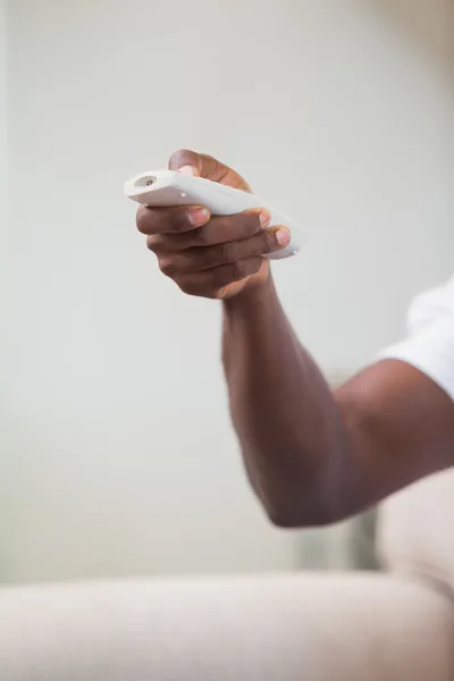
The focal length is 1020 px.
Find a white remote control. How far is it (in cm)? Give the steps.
Position in the image: (207, 198)
Edges: (129, 179), (302, 234)
Size in the image = sqrt((302 - 129)^2 + (234 - 179)^2) = 182 px
True size ≈ 14.0 cm
Distance = focal length * true size / size in the image = 1020 * 14.0 / 182 = 78.5 cm
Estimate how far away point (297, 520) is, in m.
1.134
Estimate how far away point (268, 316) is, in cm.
101.2
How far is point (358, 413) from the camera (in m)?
1.160
